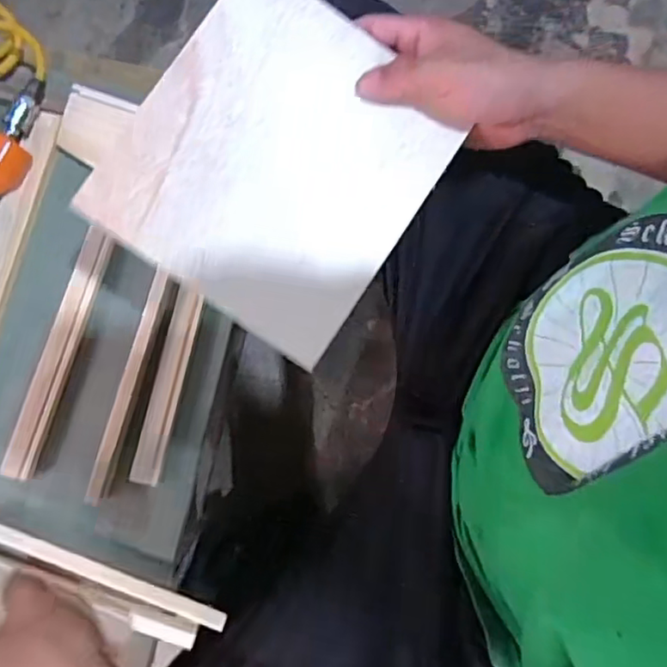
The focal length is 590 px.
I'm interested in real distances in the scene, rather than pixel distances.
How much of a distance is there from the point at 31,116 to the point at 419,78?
1.207 feet

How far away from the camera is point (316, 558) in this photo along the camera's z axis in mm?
536

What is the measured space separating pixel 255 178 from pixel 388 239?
99 millimetres

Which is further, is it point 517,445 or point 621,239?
point 517,445

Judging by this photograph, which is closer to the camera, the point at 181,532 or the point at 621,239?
the point at 621,239

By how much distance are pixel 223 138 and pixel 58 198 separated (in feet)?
0.827

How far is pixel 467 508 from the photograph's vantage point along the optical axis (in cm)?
44.9

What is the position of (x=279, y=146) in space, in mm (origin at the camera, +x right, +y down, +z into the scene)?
(-38, -131, 386)

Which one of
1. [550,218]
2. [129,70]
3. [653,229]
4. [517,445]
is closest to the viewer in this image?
[653,229]

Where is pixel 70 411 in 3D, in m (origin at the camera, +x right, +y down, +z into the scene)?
(-0.242, 0.066, 0.539)

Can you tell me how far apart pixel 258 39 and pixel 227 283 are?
164mm

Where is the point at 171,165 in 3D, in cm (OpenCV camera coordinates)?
(-10.8, -11.3, 36.8)

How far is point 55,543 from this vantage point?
0.514 metres

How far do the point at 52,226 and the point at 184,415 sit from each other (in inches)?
8.70

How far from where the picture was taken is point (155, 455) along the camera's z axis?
1.726ft

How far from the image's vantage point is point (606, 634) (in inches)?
9.91

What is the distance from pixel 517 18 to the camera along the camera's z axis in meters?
1.076

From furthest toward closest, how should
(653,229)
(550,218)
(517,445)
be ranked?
1. (550,218)
2. (517,445)
3. (653,229)

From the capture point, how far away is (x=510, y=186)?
0.485m

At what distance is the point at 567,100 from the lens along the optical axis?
1.219 ft

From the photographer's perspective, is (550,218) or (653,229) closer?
(653,229)

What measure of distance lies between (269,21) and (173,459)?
0.370 m

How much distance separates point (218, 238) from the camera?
381mm
